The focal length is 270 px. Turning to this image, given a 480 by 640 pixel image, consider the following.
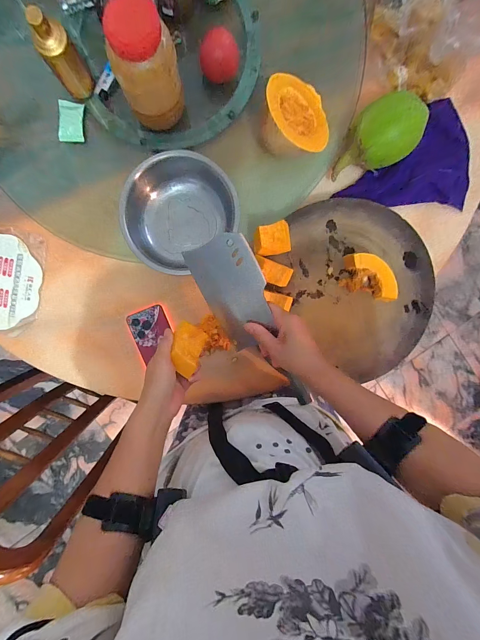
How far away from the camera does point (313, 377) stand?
1.264 feet

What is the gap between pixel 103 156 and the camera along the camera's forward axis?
1.763 feet

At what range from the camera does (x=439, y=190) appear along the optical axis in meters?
0.584

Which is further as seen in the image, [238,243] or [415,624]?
[238,243]

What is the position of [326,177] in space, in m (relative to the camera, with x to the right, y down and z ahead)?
(0.164, -0.271, 0.554)

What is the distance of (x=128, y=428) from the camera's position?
0.342 m

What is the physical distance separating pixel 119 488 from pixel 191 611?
17.3cm

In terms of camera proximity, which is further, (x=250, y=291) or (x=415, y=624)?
(x=250, y=291)

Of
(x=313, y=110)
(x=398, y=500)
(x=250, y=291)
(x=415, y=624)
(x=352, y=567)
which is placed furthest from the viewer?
(x=313, y=110)

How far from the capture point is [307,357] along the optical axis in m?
0.389

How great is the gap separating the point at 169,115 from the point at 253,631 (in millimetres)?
640

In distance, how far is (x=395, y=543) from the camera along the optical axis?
197 mm

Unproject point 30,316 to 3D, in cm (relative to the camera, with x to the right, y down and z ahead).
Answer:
(-43.5, -0.5, 55.3)

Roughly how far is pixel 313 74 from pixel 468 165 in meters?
0.366

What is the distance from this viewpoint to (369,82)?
0.574 meters

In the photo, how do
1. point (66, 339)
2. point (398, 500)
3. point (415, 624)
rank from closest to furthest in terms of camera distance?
point (415, 624), point (398, 500), point (66, 339)

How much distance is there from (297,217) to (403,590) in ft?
1.661

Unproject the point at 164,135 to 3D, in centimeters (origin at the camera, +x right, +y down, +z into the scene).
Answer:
(-14.5, -34.9, 53.9)

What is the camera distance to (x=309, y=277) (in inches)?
21.25

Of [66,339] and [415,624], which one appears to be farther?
[66,339]

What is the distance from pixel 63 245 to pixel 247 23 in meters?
0.539

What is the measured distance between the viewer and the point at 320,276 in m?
0.541

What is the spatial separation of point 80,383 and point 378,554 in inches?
22.48
